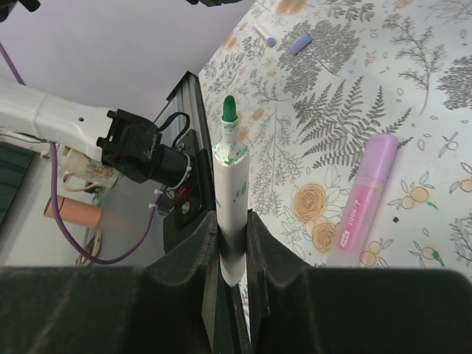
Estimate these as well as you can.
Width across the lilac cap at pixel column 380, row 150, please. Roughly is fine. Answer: 0.02m
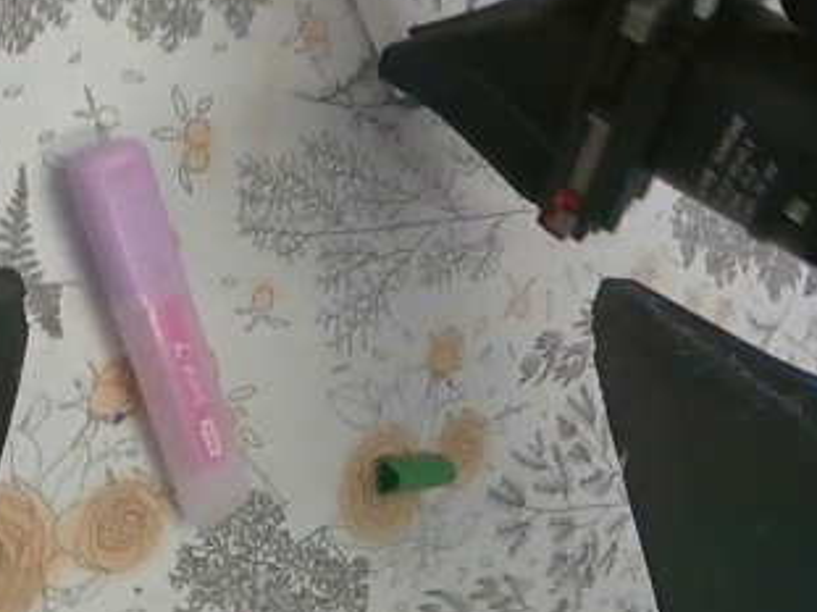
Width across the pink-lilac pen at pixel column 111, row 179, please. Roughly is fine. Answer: 0.02m
